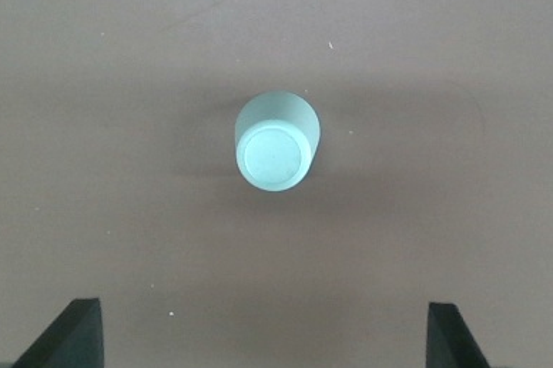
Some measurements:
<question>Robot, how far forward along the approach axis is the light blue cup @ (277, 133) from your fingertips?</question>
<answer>The light blue cup @ (277, 133): 24.9 centimeters.</answer>
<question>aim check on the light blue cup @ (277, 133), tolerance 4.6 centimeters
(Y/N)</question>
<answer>Y</answer>
